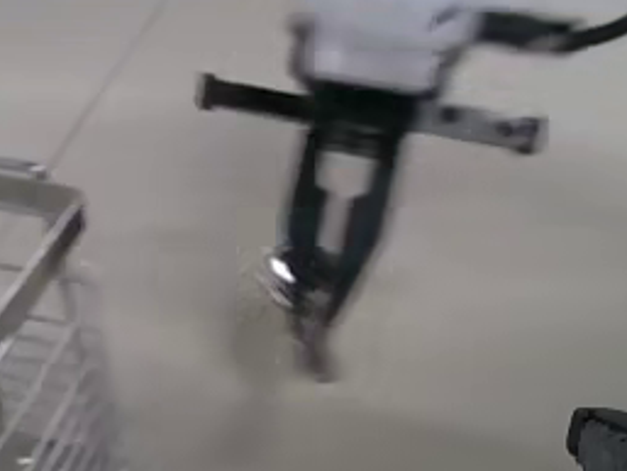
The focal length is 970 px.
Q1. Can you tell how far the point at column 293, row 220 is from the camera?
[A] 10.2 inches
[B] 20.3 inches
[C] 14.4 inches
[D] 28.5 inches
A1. [C] 14.4 inches

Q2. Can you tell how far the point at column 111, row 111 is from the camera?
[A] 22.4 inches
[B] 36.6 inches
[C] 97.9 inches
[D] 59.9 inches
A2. [A] 22.4 inches

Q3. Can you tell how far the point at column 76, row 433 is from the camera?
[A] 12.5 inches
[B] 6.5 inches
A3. [A] 12.5 inches

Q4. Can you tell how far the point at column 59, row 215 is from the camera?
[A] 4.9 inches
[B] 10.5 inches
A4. [B] 10.5 inches

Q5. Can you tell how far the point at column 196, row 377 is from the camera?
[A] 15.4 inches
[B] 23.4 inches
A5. [A] 15.4 inches

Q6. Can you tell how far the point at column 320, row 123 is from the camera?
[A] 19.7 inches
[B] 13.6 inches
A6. [B] 13.6 inches

